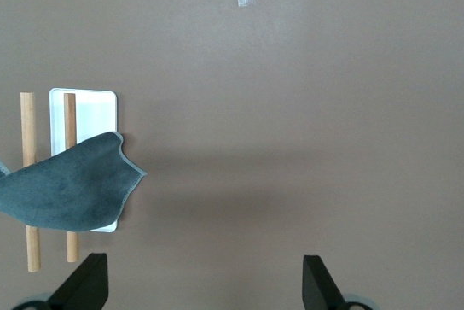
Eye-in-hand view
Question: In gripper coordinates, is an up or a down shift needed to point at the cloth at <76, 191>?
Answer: Go down.

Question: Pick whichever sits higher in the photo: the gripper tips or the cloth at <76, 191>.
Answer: The cloth at <76, 191> is higher in the photo.

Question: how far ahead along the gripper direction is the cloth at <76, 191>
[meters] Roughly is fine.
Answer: 0.28 meters along the approach axis.

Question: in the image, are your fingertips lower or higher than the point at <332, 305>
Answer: In the image, the fingertips appear higher than the point at <332, 305>.

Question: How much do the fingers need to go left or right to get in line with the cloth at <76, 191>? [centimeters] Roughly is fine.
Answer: Should be 19 centimeters to the left.

